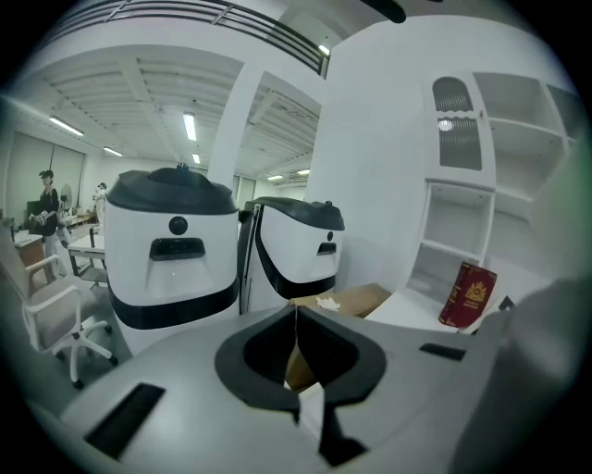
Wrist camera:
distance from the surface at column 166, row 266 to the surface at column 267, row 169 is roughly 533.8 cm
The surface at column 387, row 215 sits 83.5 cm from the camera.
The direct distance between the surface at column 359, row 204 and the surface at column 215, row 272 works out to 103.9 cm.
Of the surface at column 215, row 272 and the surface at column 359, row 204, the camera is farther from the surface at column 359, row 204.
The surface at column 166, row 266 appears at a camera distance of 34.7 cm.
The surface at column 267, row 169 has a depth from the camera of 496.7 cm.
